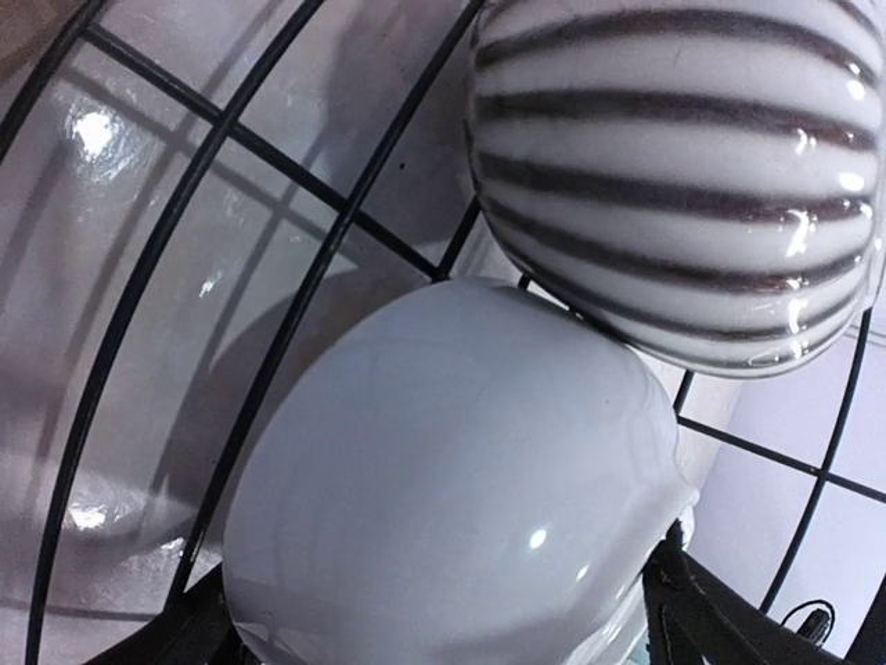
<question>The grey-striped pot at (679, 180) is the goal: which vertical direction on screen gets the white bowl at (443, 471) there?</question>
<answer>up</answer>
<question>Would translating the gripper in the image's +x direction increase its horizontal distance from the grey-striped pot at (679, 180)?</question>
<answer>no</answer>
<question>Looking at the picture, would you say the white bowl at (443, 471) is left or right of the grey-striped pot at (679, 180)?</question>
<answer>left</answer>
